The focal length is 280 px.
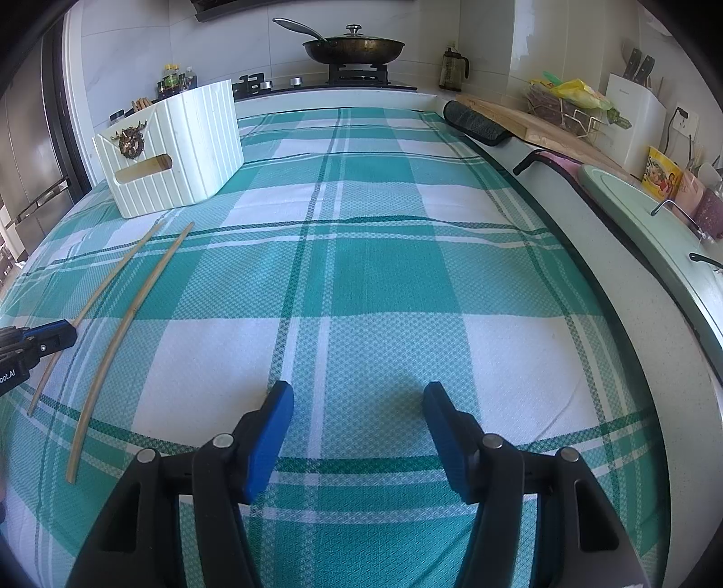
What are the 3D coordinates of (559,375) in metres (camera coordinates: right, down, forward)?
(0.112, 0.035, 0.121)

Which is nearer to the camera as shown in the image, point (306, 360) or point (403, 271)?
point (306, 360)

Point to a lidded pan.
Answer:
(354, 48)

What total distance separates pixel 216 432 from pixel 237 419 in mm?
13

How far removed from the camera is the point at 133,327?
14.3cm

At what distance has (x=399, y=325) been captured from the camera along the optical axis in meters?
0.146

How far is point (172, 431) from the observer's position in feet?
0.344

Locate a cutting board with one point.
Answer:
[532,124]

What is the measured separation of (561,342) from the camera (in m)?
0.134

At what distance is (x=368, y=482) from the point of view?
9.7 centimetres

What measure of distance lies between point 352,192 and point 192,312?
0.174 m

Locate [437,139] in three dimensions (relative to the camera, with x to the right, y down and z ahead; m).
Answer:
(0.131, -0.281, 0.374)

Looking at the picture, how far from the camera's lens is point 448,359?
0.132m

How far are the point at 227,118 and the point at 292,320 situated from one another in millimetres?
270

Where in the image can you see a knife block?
(632, 117)

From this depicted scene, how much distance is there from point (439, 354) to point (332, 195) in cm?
17.8

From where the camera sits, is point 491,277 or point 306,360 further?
point 491,277

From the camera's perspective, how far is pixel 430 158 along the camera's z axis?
1.009 feet

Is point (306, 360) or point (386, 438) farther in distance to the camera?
point (306, 360)

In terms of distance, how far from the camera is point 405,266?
17.5 centimetres
